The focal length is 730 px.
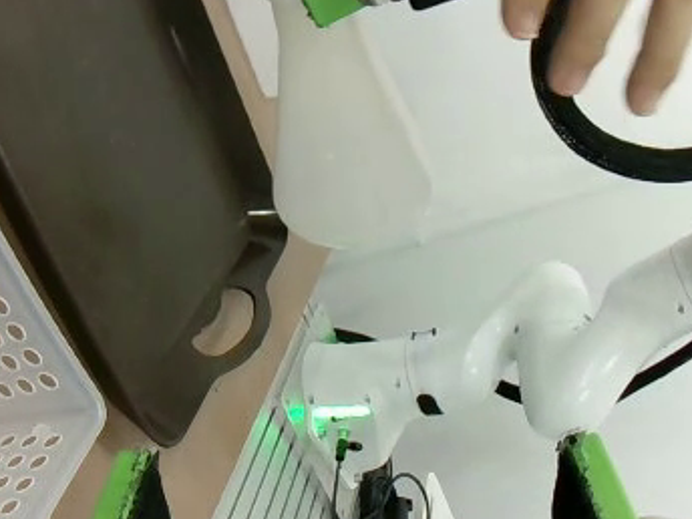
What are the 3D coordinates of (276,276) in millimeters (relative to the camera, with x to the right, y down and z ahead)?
(-60, 15, 634)

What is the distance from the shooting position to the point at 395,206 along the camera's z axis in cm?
40.9

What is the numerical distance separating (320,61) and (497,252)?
1.391 m

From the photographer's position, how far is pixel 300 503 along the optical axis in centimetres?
93.9

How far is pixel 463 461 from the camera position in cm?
187.1

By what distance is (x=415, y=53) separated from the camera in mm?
1515

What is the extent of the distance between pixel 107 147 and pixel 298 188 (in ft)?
0.403

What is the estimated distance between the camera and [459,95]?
5.070 feet

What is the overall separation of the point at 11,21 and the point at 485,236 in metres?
1.428

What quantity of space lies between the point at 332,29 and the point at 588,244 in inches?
55.11

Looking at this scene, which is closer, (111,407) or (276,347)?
(111,407)

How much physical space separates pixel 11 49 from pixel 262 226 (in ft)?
0.918

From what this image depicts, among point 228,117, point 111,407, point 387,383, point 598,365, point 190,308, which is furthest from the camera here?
point 387,383

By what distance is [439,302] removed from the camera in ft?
5.940

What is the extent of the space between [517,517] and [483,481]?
180mm

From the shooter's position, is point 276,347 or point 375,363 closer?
point 276,347

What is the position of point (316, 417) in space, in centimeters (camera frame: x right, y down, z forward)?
(-3.9, 21.5, 97.8)

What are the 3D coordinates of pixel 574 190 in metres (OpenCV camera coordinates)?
(0.515, -0.154, 1.586)

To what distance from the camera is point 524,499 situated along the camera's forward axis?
6.266 feet

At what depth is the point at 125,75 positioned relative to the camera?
0.463 meters

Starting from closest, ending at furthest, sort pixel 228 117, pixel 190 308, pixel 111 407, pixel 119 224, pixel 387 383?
1. pixel 111 407
2. pixel 119 224
3. pixel 190 308
4. pixel 228 117
5. pixel 387 383

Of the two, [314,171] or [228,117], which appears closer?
[314,171]

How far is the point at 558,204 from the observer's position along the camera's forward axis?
5.303ft
